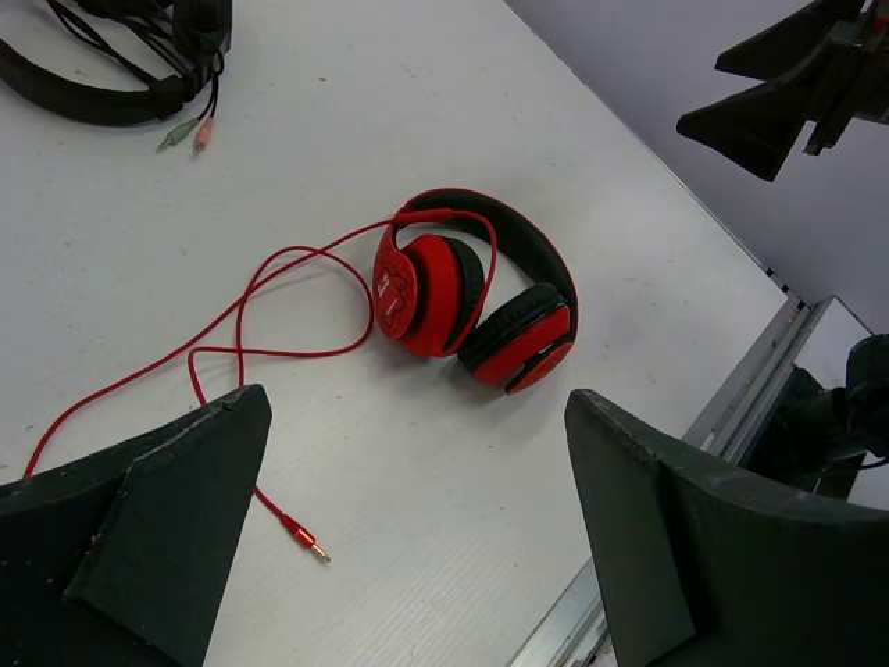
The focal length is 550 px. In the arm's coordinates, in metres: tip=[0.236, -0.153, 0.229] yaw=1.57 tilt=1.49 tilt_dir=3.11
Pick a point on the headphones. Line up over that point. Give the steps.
Headphones: at (431, 285)
Spot straight below the gripper: (279, 559)
Gap right in the picture ~ 0.059 m
Gap up in the picture ~ 0.161 m
Picture right, in the arm's axes = (cos(yaw), sin(yaw)) = (cos(1.57), sin(1.57)) = (0.001, 1.000)
Picture up, in the arm's axes = (-sin(yaw), cos(yaw)) = (-1.000, 0.001)
Move = gap right * picture right + gap up * picture up = 0.059 * (0.001, 1.000) + 0.161 * (-1.000, 0.001) = (-0.161, 0.059) m
Goal = tip + move = (0.236, -0.153) + (-0.161, 0.059) = (0.075, -0.094) m
Distance to move = sqrt((-0.161)**2 + 0.059**2) = 0.171 m
Lined up before the move (within 0.02 m)? 0.171 >= 0.02, so no
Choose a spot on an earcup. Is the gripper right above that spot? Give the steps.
Earcup: at (529, 323)
Spot straight below the gripper: (279, 559)
Gap right in the picture ~ 0.129 m
Gap up in the picture ~ 0.147 m
Picture right, in the arm's axes = (cos(yaw), sin(yaw)) = (cos(1.57), sin(1.57)) = (0.001, 1.000)
Picture up, in the arm's axes = (-sin(yaw), cos(yaw)) = (-1.000, 0.001)
Move = gap right * picture right + gap up * picture up = 0.129 * (0.001, 1.000) + 0.147 * (-1.000, 0.001) = (-0.147, 0.129) m
Goal = tip + move = (0.236, -0.153) + (-0.147, 0.129) = (0.089, -0.024) m
Distance to move = sqrt((-0.147)**2 + 0.129**2) = 0.196 m
Lined up (within 0.02 m)? 0.196 >= 0.02, so no
